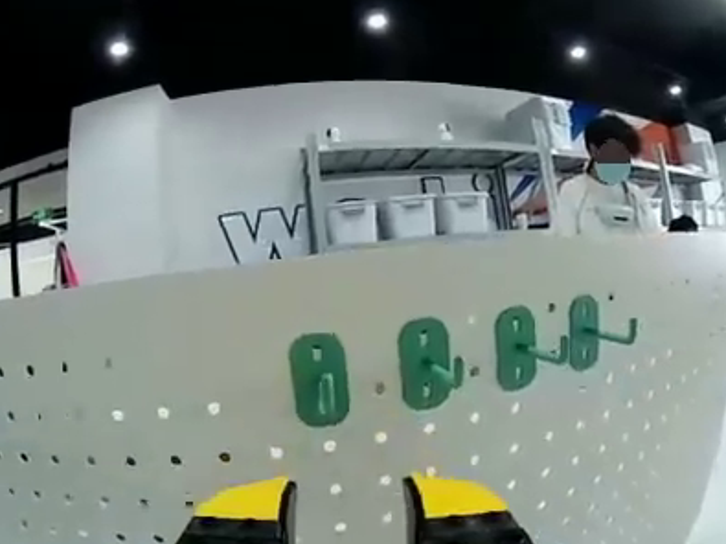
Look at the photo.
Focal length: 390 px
Input: How far away does the spot at pixel <298, 427> sit from the point where this was shot?
Output: 0.6ft.
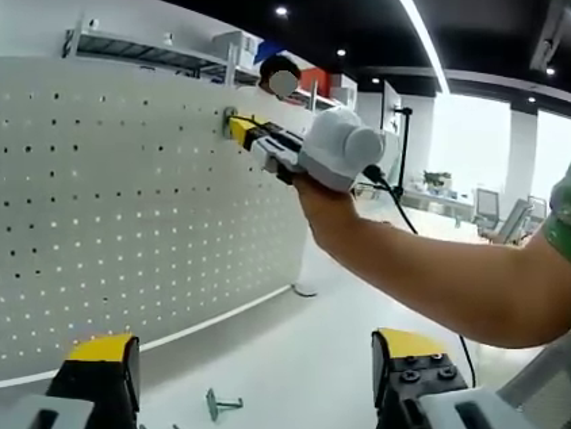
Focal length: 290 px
Input: How far away does the spot at pixel <355, 72> sit from the point where this was shot?
Output: 16.4ft.
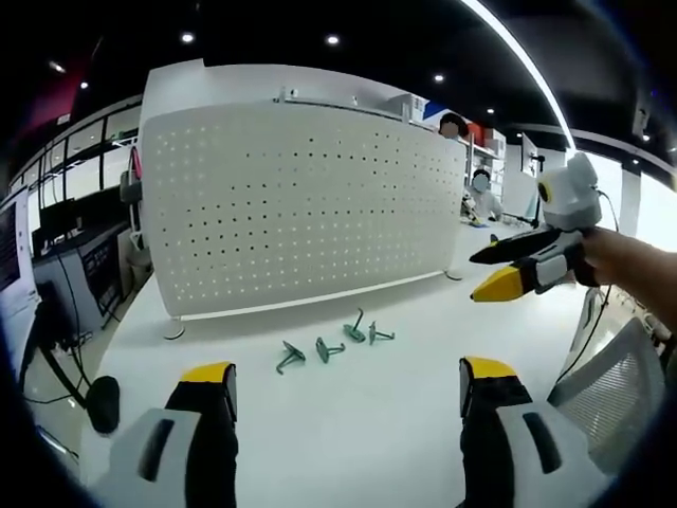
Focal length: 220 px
Input: How far away does the spot at pixel <262, 128> sit from the point where this was shot?
Output: 1.0ft.
